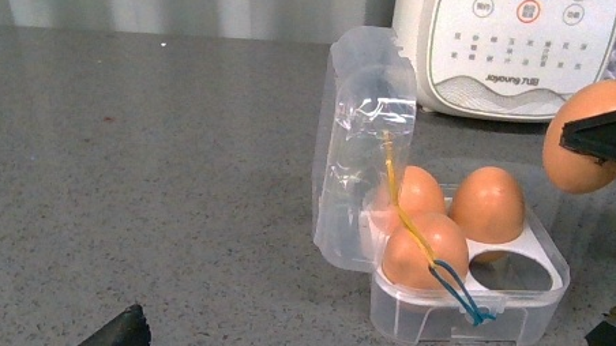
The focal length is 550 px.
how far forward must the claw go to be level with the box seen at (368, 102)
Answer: approx. 145 mm
